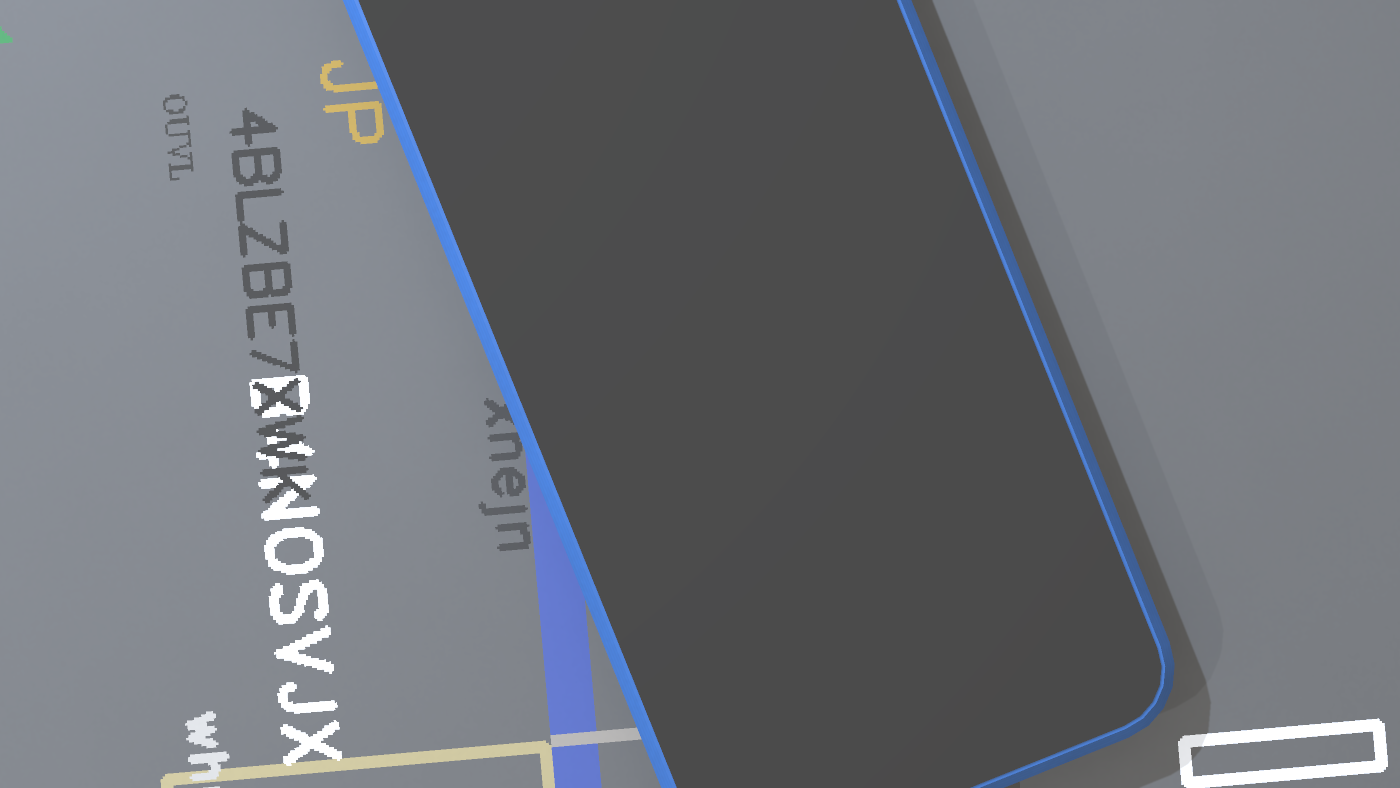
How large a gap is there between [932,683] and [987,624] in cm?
1.0

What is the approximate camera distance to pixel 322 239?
31.5 centimetres

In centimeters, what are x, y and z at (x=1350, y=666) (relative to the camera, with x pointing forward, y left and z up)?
(31.5, -8.6, -3.6)

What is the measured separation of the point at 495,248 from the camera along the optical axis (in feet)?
1.006

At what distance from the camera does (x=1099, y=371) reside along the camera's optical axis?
315 millimetres

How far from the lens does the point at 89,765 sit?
31.6 cm

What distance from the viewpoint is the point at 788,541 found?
30.7 cm

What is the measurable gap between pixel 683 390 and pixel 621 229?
0.073 feet

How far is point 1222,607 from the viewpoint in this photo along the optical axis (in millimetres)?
315

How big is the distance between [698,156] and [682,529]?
4.8 centimetres

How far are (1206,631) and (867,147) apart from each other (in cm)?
7.9

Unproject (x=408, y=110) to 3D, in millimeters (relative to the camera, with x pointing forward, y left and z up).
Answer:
(306, 38, 37)

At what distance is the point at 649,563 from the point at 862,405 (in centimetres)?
3.4

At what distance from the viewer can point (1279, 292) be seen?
0.315 metres

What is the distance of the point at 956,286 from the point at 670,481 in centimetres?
4.5

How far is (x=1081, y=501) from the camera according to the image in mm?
307

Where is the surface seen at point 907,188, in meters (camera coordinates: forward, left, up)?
(0.306, -0.027, 0.027)

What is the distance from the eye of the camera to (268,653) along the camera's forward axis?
31.5 centimetres
